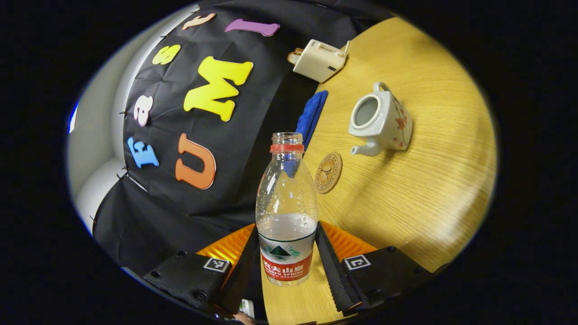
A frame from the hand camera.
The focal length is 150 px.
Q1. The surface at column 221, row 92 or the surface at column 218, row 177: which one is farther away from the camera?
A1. the surface at column 218, row 177

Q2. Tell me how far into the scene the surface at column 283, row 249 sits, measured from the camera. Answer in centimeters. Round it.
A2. approximately 10 centimetres

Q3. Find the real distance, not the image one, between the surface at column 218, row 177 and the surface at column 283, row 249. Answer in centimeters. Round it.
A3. approximately 67 centimetres

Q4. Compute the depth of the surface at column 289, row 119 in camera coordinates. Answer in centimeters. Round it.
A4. approximately 60 centimetres

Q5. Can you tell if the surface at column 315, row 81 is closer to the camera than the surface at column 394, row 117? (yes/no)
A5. no

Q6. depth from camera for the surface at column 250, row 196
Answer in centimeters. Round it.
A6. approximately 72 centimetres

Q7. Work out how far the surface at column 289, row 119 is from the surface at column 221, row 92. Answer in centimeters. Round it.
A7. approximately 35 centimetres

